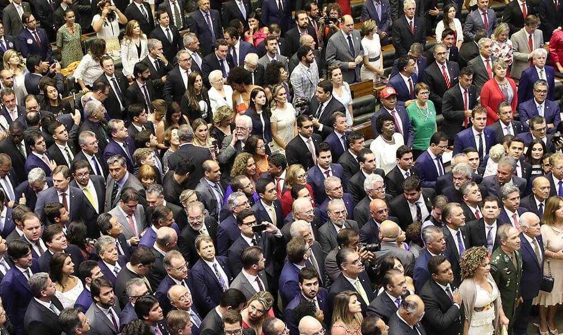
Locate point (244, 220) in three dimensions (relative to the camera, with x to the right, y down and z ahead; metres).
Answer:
(-0.31, 0.45, 7.98)

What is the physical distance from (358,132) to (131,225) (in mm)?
3237

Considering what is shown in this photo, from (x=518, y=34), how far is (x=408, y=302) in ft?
20.9

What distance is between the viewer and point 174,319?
21.4ft

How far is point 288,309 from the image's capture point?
761 centimetres

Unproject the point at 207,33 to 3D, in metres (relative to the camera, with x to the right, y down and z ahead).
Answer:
(-1.01, -1.80, 12.84)

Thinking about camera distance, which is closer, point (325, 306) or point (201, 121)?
point (325, 306)

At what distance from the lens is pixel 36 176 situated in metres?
8.95

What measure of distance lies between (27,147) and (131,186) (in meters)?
1.52

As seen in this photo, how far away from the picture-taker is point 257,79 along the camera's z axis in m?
11.5

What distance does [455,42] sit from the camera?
40.8 feet

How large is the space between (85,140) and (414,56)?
411cm

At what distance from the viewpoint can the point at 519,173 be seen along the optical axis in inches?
372

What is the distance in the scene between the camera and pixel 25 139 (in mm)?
9614

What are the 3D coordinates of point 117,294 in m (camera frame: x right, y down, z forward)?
(-1.30, 1.00, 7.41)

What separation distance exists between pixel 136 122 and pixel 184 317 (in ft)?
13.3

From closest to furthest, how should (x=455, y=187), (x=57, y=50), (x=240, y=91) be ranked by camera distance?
1. (x=455, y=187)
2. (x=240, y=91)
3. (x=57, y=50)

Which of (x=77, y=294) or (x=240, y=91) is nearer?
(x=77, y=294)

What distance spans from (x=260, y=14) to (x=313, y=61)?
9.44ft

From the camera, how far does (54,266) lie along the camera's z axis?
7223 millimetres

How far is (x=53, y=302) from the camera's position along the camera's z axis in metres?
7.12

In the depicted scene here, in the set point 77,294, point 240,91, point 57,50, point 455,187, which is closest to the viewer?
point 77,294
